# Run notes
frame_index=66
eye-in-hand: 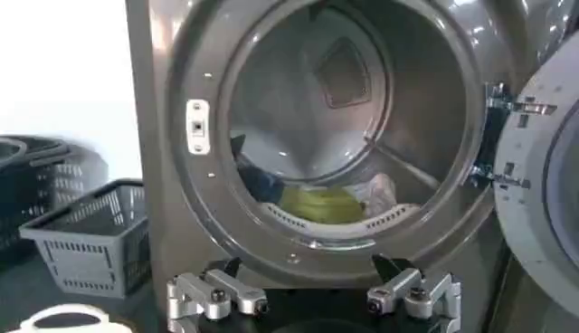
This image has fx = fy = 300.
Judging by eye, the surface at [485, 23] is 243 mm from the camera.
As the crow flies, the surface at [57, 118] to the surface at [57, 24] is 187 mm.
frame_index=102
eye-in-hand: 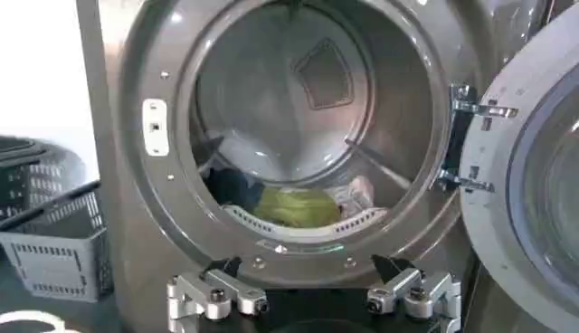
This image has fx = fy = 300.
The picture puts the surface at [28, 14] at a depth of 542 mm.
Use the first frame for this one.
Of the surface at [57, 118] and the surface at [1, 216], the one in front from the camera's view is the surface at [1, 216].
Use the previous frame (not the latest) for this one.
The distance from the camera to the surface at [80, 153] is 639 mm.
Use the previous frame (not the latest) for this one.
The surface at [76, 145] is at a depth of 635 mm.
